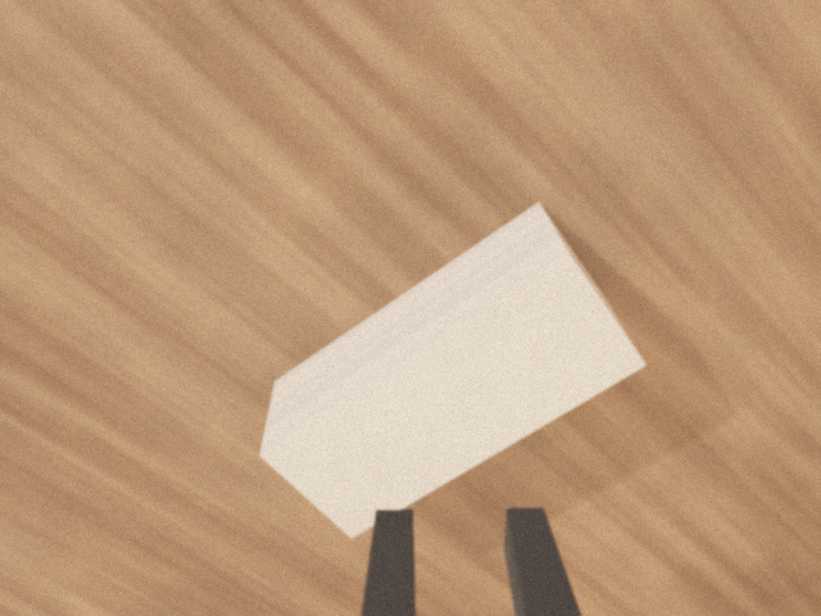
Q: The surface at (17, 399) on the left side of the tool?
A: yes
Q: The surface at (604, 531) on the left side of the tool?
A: no
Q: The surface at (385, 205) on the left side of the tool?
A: yes
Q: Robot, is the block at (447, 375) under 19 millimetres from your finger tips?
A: no
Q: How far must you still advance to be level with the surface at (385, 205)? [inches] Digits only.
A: 2.6
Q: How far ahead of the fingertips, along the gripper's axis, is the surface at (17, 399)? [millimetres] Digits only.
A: 63
